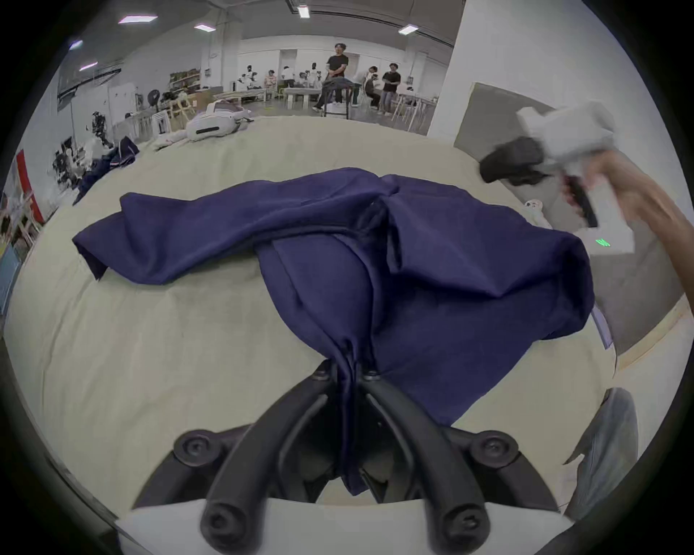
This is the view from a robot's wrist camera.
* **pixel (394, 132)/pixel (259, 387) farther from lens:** Pixel (394, 132)
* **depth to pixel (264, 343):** 141 mm
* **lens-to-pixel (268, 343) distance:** 141 mm
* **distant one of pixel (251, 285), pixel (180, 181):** Pixel (180, 181)
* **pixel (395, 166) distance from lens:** 383 mm
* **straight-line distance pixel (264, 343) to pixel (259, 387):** 33 mm
